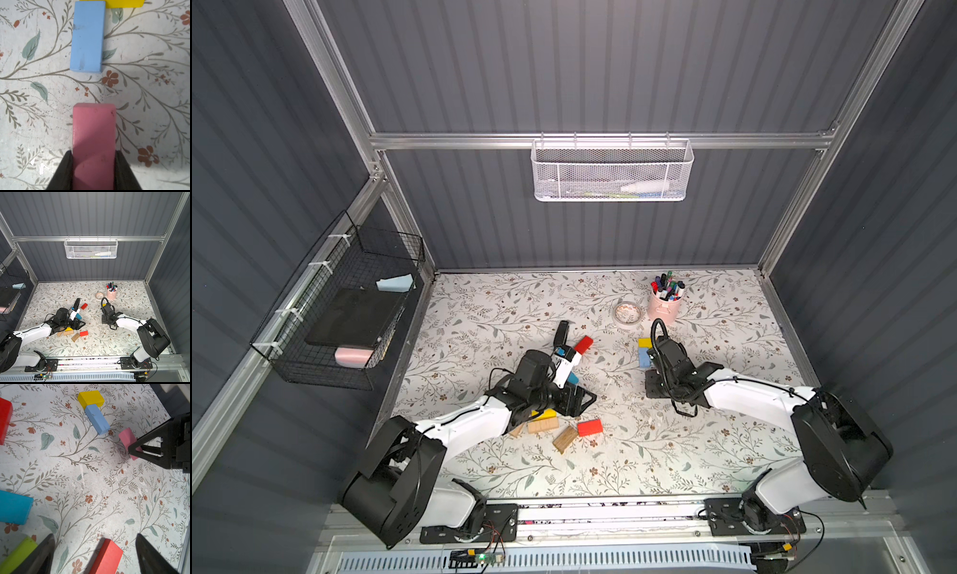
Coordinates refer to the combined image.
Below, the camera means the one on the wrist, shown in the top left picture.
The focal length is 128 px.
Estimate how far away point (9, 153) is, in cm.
13.6
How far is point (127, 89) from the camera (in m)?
0.125
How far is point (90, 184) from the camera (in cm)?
8.5
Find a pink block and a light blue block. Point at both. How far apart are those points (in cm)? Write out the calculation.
Pink block: at (94, 127), depth ~ 8.5 cm
Light blue block: at (88, 36), depth ~ 11.6 cm
Offset across the image ~ 6.8 cm
Depth offset = 11.6 - 8.5 = 3.1 cm
Distance = sqrt(offset across the image**2 + depth offset**2) = sqrt(6.8**2 + 3.1**2) = 7.5 cm
